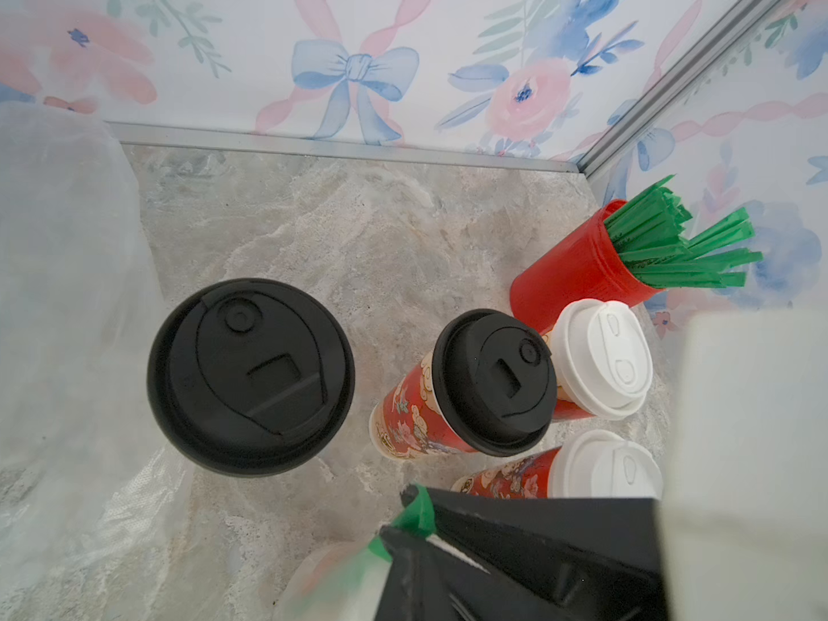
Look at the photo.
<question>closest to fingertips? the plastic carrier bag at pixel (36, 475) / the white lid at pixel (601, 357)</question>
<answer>the white lid</answer>
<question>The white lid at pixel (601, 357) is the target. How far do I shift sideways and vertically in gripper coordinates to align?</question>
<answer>right: 0.129 m / down: 0.041 m</answer>
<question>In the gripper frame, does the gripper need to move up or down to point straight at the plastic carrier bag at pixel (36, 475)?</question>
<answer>down</answer>
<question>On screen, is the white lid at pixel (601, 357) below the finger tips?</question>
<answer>no</answer>
